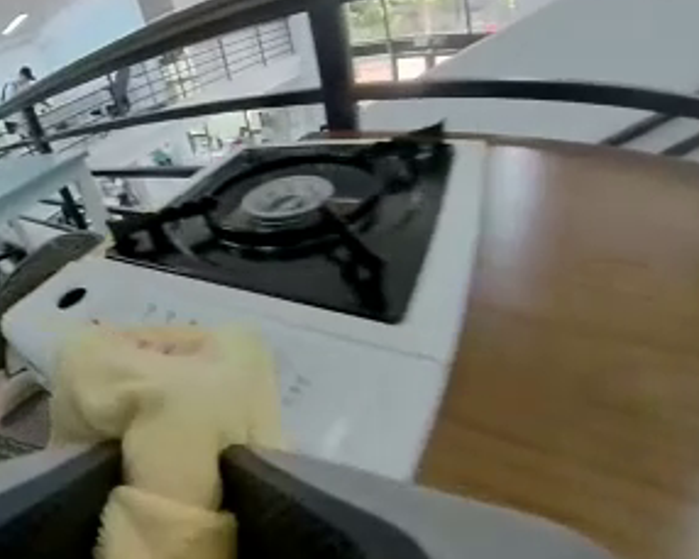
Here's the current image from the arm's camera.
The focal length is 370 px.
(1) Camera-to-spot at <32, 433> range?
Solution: 49.4 cm.
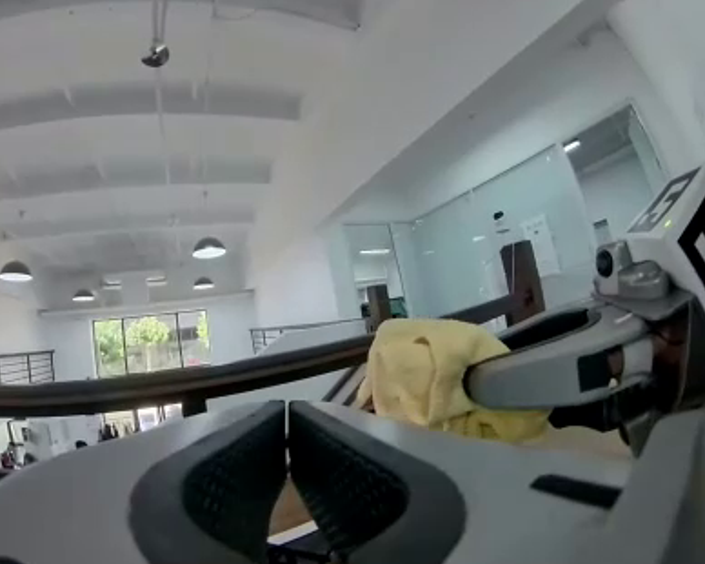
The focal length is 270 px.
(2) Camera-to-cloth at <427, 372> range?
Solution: 15.7 cm.
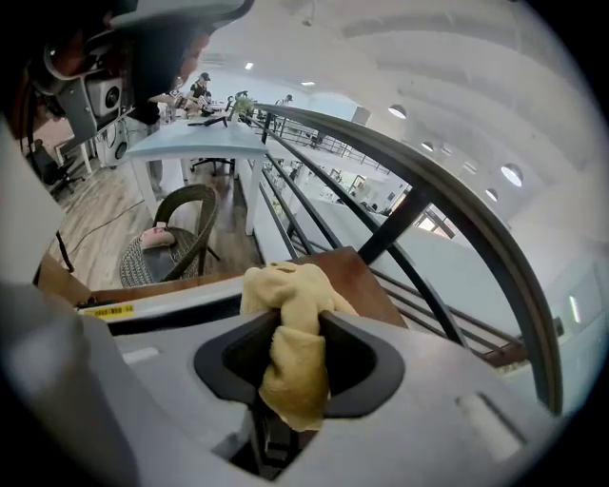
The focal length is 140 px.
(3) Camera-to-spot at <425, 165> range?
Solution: 24.9 cm.
